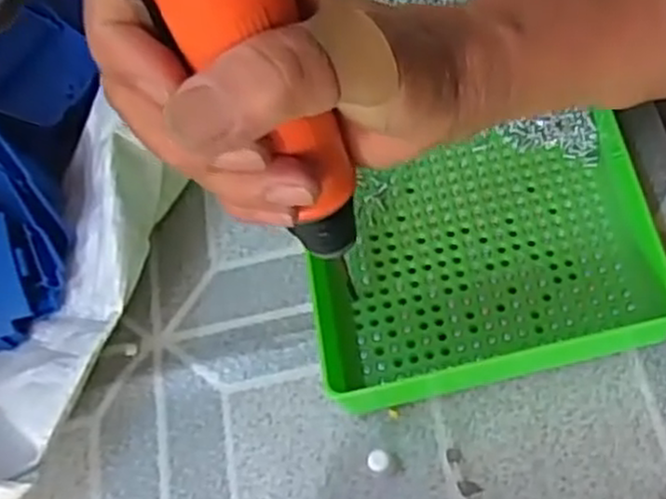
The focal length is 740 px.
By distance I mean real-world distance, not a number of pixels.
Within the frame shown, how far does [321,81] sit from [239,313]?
181mm

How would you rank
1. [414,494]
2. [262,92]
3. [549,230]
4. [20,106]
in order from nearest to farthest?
1. [262,92]
2. [414,494]
3. [549,230]
4. [20,106]

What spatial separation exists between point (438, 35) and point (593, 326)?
0.15 meters

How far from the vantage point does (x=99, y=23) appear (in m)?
0.21

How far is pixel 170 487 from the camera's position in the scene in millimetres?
325

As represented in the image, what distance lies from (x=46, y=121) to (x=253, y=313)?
123 millimetres

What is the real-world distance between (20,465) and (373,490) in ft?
0.43

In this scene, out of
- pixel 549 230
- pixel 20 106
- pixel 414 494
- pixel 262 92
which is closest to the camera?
pixel 262 92

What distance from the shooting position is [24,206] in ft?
1.12

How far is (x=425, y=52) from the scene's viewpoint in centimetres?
22.6

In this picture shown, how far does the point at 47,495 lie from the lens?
33.4cm

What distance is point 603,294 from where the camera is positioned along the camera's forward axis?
1.019ft

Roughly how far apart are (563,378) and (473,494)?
6.2 centimetres

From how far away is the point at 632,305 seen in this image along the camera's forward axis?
0.999ft

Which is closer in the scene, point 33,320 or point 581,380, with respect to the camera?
point 581,380

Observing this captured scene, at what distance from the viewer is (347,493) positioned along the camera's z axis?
308 millimetres

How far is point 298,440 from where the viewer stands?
0.32 m

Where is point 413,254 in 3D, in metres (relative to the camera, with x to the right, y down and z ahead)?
(0.038, 0.002, 0.341)

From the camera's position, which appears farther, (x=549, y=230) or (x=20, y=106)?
(x=20, y=106)

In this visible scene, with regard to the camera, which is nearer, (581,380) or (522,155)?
(581,380)

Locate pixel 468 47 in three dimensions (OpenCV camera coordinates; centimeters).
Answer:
(4.6, -6.7, 24.5)

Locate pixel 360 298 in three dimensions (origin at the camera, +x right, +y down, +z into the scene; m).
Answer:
(0.014, 0.022, 0.336)

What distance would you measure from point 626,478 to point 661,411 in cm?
3.3
